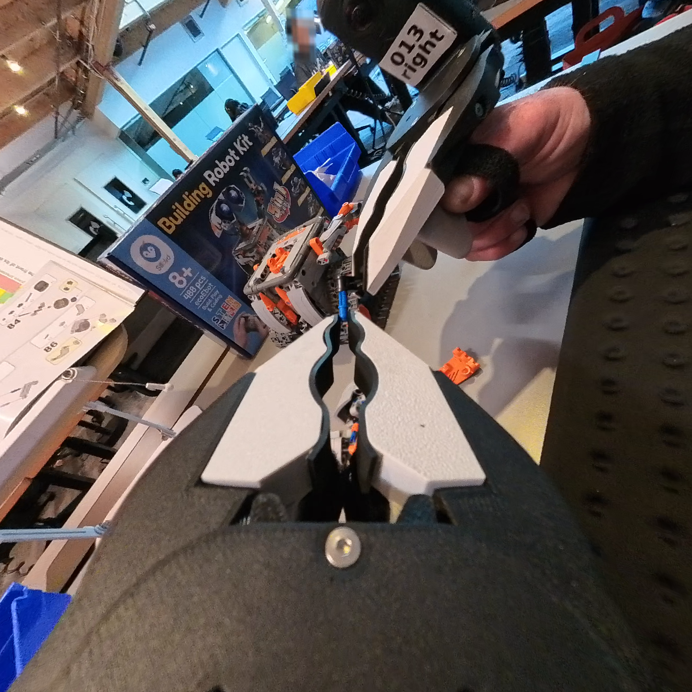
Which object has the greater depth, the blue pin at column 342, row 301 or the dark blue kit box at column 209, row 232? the dark blue kit box
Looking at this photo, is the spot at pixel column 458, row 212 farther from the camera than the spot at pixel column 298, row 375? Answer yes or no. yes
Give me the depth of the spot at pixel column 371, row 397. 9 cm
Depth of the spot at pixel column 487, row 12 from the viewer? 115 cm
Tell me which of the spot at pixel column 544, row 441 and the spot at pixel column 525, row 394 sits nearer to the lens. the spot at pixel column 544, row 441
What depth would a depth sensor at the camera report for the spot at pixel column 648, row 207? 21 cm
